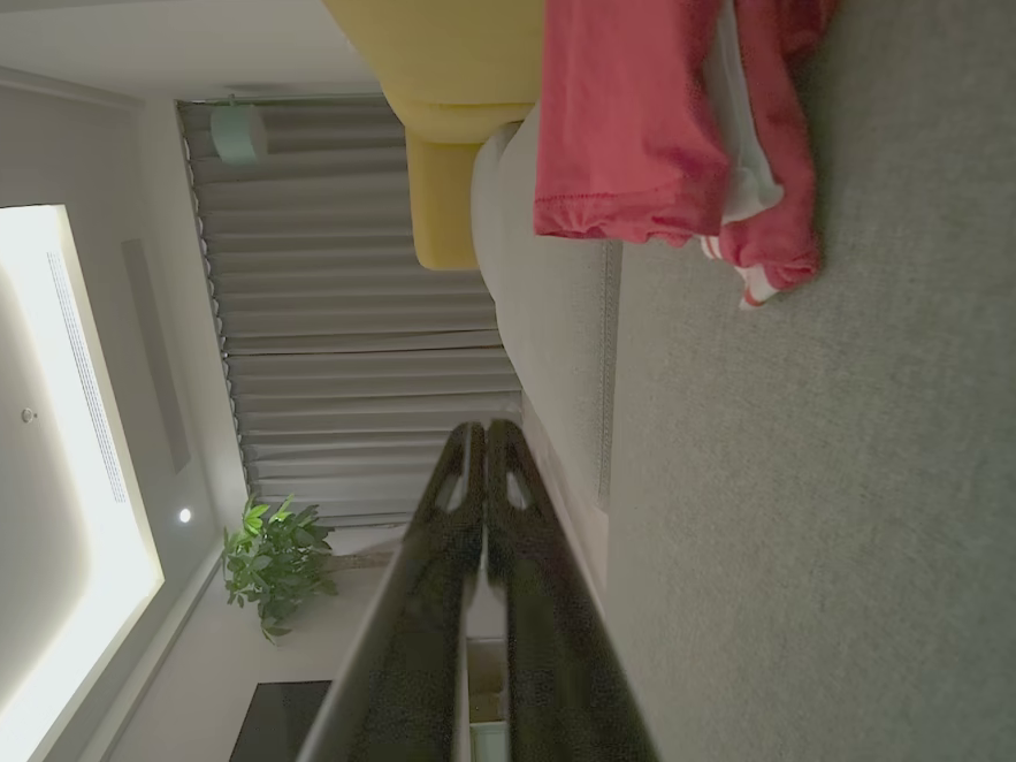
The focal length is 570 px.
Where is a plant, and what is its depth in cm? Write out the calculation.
Pixel: (277, 550)
Endpoints: (228, 598), (320, 526)
Apparent size = √((320 − 228)² + (598 − 526)²) = 117 px
Actual size ≈ 68.1 cm
Depth = focal length × actual size / apparent size = 570 × 68.1 / 117 = 331.8 cm
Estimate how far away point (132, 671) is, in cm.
295.5
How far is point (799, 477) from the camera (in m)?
0.18
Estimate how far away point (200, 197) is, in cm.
344.5
